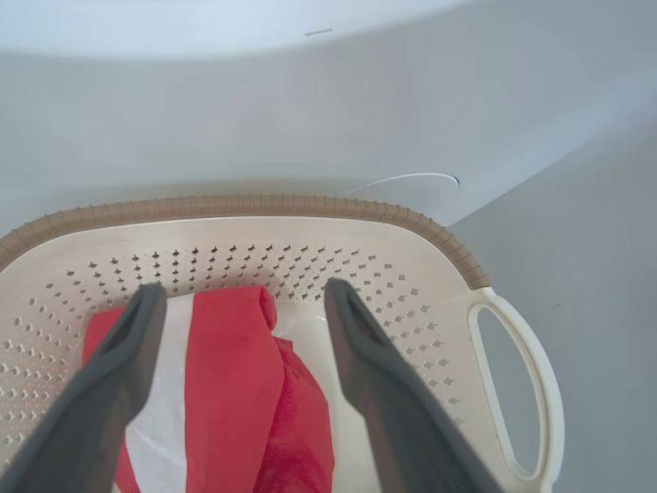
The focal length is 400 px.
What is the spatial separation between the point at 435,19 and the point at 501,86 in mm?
58

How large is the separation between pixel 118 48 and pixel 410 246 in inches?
7.97

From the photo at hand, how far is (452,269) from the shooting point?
0.871ft

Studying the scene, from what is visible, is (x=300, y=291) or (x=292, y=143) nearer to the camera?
(x=292, y=143)

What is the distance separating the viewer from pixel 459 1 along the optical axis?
0.163m

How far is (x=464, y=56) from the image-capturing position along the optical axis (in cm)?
18.5

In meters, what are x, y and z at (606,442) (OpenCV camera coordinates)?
(0.301, 0.214, 0.477)

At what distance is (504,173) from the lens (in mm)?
294

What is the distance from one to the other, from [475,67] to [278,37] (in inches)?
3.56

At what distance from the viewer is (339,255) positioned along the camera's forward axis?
0.993ft

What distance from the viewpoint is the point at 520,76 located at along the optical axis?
201mm

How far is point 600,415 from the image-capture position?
484mm

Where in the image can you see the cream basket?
(226, 253)

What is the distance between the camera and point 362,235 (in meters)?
0.282

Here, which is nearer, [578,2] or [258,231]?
[578,2]

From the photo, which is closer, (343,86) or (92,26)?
(92,26)

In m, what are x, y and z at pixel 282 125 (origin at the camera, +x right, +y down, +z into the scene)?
(-0.025, -0.065, 0.216)

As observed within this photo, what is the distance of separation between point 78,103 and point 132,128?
2.9cm
